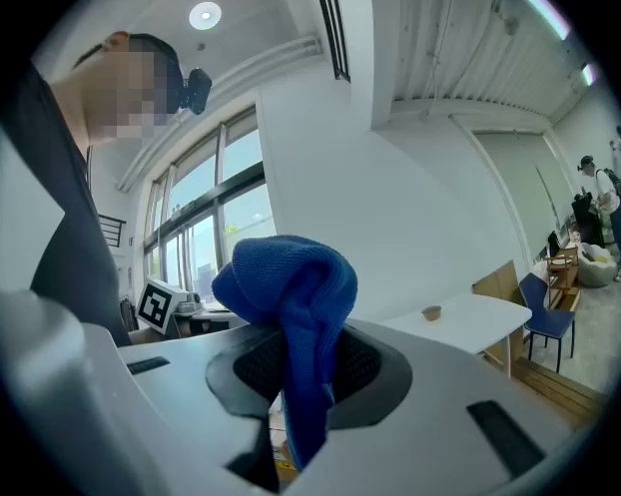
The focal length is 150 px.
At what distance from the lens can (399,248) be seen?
40.50 inches

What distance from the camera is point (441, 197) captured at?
985 millimetres

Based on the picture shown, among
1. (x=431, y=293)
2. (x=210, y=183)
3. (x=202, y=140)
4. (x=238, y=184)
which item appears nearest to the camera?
(x=431, y=293)

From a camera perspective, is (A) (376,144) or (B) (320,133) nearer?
(A) (376,144)

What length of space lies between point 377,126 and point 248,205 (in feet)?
5.618

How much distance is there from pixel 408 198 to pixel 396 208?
0.475ft

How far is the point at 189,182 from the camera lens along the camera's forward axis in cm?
221.3

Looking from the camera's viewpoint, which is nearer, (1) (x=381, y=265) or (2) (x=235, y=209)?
(1) (x=381, y=265)

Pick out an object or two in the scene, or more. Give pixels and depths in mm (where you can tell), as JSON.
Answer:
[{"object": "bowl", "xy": [431, 312], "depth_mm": 662}, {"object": "cloth", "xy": [294, 302]}]

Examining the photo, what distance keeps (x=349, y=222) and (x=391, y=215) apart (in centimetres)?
33.7

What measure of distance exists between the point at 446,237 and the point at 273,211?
147.8 cm

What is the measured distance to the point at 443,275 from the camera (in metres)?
0.921

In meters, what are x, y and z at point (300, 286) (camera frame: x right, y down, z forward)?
(-0.006, 0.021, 0.081)

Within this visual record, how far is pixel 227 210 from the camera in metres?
1.875

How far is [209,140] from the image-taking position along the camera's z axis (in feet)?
7.557

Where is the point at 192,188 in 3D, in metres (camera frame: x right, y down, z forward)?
(-2.084, -1.040, 2.150)

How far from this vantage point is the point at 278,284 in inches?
3.18

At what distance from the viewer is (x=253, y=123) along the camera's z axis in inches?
79.72
